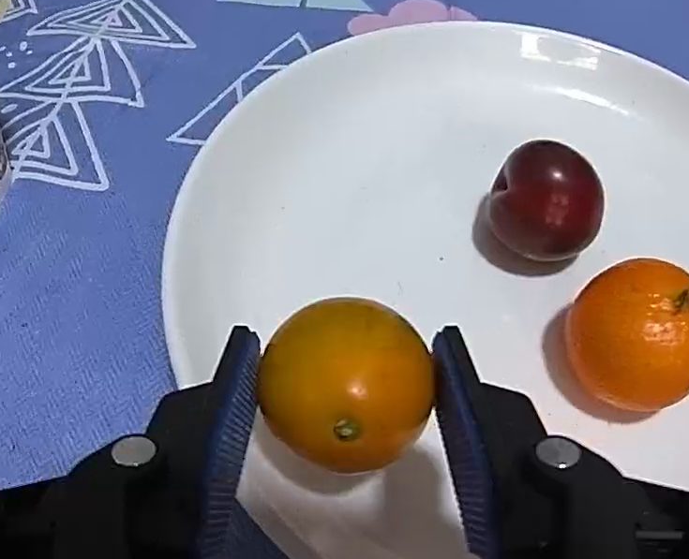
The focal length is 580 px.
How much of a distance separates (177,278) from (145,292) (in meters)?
0.04

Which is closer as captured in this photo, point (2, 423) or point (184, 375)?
point (184, 375)

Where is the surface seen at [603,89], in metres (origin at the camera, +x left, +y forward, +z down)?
(-0.120, 0.236, -0.085)

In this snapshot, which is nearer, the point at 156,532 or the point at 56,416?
the point at 156,532

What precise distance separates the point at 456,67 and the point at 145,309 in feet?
0.53

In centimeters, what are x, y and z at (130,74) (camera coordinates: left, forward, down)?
(10.6, 25.7, -9.9)

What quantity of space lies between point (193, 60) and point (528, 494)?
0.842 feet

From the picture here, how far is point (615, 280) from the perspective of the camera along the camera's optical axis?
0.15m

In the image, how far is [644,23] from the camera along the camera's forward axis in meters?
0.33

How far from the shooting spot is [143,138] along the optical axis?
0.760 feet

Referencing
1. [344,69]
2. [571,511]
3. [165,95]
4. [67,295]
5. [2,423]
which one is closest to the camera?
[571,511]

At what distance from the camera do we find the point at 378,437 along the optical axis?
0.10 meters

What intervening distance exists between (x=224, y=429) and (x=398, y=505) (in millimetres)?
71

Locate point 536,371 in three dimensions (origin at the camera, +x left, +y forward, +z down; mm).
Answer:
(-59, 171, 30)

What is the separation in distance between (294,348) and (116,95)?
195 mm

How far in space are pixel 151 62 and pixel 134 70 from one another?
0.033 feet

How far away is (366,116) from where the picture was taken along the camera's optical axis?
0.22 meters

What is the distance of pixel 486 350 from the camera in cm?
17.5

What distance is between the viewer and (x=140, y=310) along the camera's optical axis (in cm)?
18.3

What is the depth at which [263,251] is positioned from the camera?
7.16 inches

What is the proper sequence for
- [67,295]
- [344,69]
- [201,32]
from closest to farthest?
1. [67,295]
2. [344,69]
3. [201,32]

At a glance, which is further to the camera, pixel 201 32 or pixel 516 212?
pixel 201 32

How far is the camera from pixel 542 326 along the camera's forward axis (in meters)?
0.18
